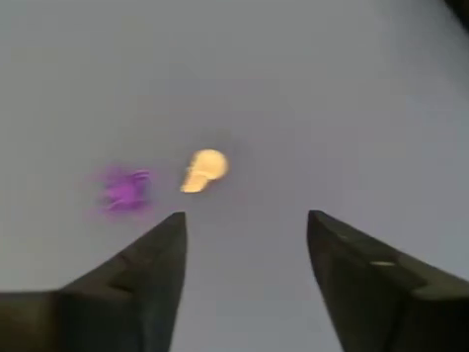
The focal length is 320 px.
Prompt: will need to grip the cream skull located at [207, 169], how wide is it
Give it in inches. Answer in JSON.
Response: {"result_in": 0.7}

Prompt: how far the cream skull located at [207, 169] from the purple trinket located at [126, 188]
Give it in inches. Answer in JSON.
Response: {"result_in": 1.6}

